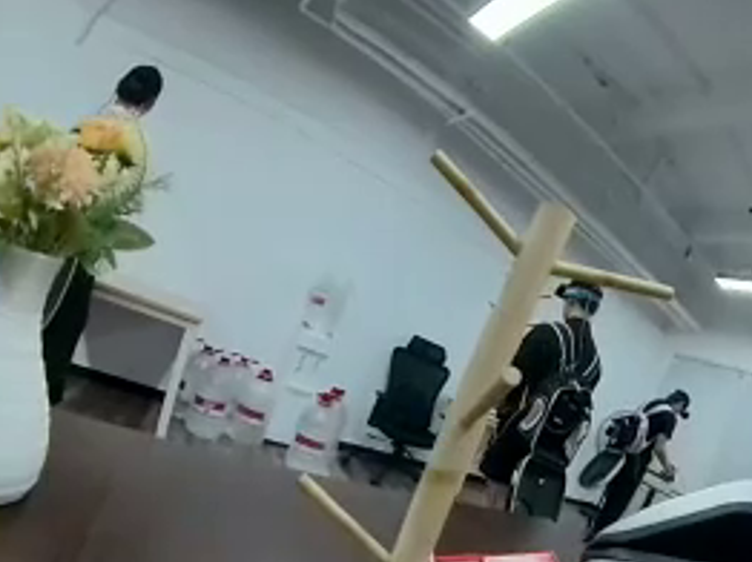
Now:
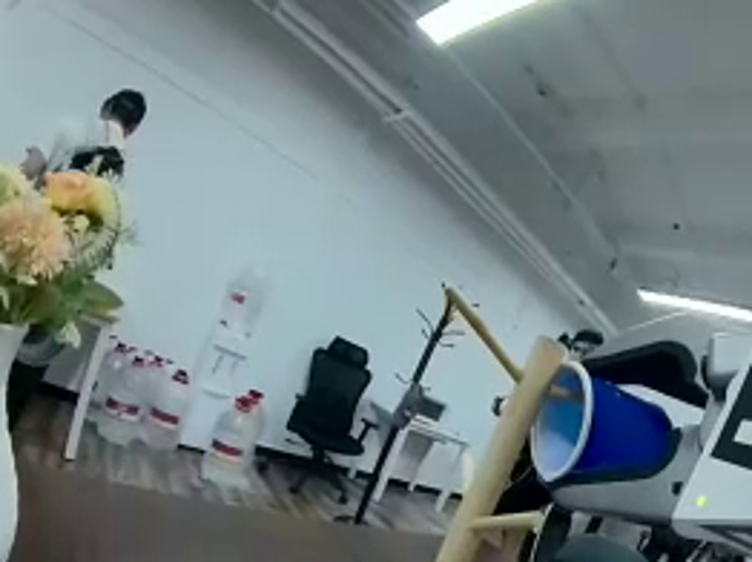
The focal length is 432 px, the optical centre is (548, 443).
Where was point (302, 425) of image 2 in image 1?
[383, 421]
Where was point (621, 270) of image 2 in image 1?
[696, 258]
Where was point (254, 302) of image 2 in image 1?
[334, 304]
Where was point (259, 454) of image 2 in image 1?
[342, 449]
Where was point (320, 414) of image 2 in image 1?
[400, 410]
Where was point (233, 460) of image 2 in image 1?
[316, 453]
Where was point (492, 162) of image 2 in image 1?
[558, 156]
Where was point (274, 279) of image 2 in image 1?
[353, 283]
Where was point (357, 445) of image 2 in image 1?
[435, 440]
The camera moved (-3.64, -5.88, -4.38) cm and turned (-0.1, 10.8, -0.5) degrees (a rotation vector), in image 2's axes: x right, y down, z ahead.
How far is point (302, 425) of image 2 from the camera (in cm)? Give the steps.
Match in image 1: (383, 421)
Lens distortion: too large to triangulate
Depth ~ 276.6 cm
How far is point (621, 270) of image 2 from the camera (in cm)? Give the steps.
Match in image 1: (696, 258)
Lens distortion: too large to triangulate
Depth ~ 399.7 cm
